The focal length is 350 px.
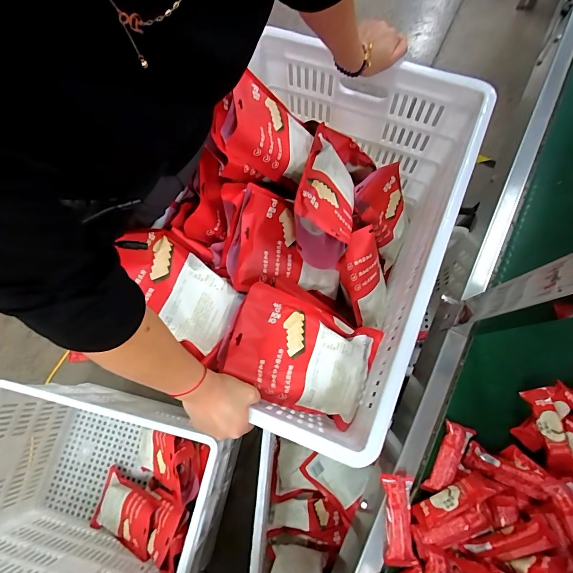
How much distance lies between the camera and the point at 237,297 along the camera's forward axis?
1.952 feet

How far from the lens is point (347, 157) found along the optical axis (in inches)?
29.93

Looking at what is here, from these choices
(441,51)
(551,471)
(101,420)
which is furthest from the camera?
(441,51)

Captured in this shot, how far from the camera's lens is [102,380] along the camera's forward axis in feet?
4.33

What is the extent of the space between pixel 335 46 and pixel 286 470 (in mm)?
1000

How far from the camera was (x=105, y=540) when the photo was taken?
1094 mm

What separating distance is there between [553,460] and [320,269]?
0.54m

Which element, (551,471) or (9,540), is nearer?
(551,471)

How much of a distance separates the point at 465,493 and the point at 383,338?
28.3 centimetres

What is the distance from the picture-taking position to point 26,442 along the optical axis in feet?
3.64

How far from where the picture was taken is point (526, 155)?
0.74 metres

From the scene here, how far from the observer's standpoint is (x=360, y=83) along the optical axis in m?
0.68

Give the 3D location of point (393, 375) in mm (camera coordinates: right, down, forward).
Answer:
(156, 130, 504)

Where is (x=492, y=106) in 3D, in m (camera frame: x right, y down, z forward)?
(0.345, -0.300, 0.578)

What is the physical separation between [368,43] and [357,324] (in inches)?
20.47

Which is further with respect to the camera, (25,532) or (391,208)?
(25,532)

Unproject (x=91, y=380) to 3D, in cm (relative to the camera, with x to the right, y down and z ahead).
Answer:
(-73.9, 35.8, 131.6)

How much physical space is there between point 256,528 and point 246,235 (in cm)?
69.3

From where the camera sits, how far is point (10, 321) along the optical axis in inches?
56.27

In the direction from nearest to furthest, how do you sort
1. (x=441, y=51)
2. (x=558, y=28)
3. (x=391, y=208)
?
1. (x=391, y=208)
2. (x=558, y=28)
3. (x=441, y=51)

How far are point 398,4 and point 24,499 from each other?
2.50m

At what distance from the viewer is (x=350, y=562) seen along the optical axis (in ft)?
2.95

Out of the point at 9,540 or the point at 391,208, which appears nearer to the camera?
the point at 391,208
